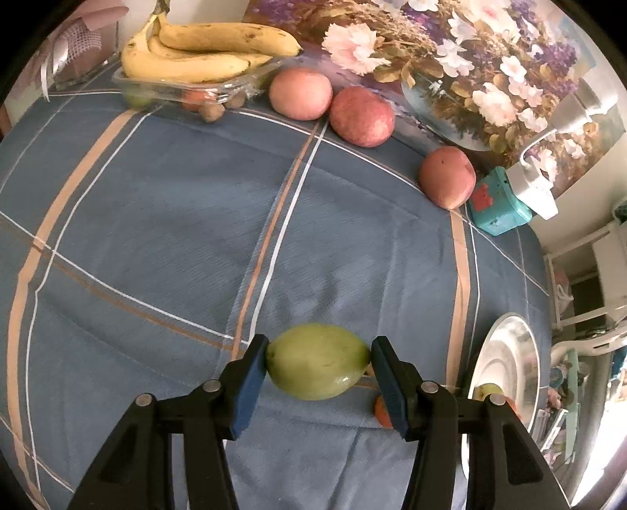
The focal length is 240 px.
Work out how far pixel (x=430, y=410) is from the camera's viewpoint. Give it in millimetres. 61 millimetres.
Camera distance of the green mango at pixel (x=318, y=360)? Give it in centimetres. 9.7 centimetres.
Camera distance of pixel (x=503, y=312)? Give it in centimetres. 27.3 centimetres.
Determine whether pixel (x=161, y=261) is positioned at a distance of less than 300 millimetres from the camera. Yes.
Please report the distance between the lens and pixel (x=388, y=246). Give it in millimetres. 224 millimetres.
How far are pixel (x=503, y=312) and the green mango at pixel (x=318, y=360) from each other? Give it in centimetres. 32.4 centimetres.
